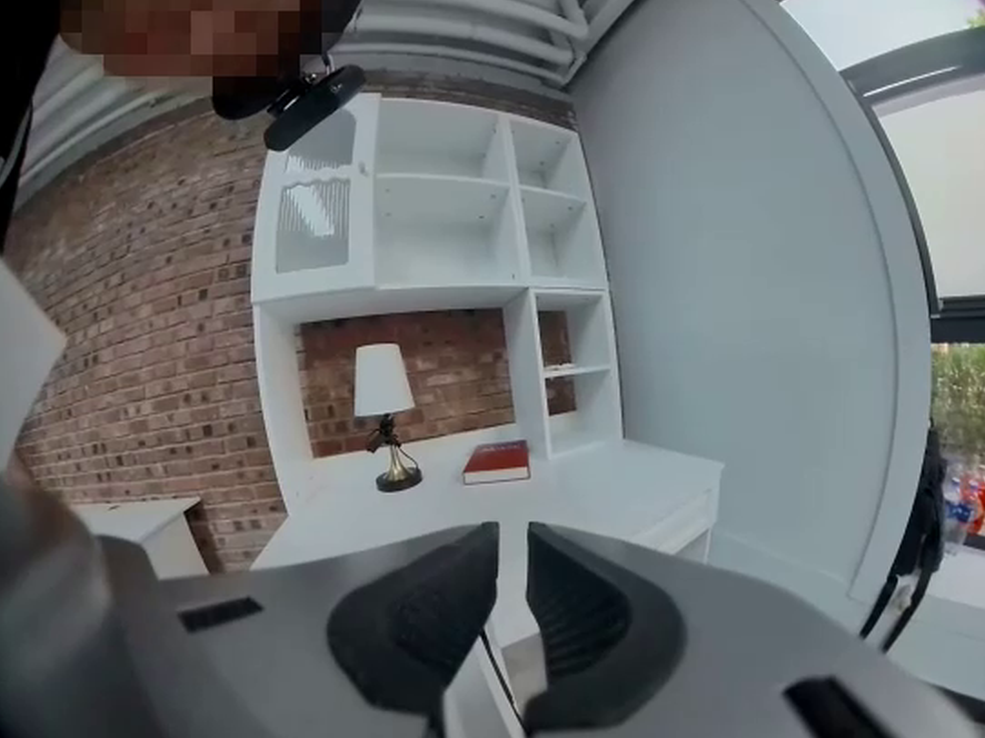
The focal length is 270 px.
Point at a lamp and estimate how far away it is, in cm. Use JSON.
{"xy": [382, 404], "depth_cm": 63.9}
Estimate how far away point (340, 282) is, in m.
0.55
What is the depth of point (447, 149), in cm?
82.2
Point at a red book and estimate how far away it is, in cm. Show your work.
Pixel: (495, 462)
Edge pixels: (466, 466), (527, 459)
Span in the image = sqrt((527 - 466)^2 + (466 - 459)^2) = 61 px
Physical span: about 16.9 cm
Depth = focal length * physical span / span in the image = 270 * 16.9 / 61 = 74.8 cm
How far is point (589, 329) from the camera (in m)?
0.94
